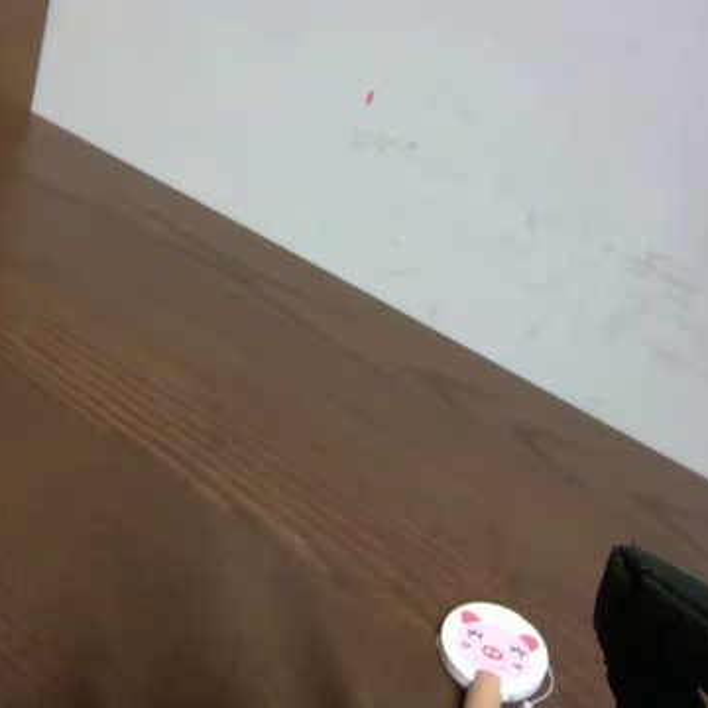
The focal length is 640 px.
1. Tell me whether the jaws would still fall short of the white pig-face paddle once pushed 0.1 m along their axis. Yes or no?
Yes.
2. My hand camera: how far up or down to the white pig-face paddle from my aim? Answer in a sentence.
That's 0.190 m down, gripper frame.
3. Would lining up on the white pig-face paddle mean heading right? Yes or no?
Yes.
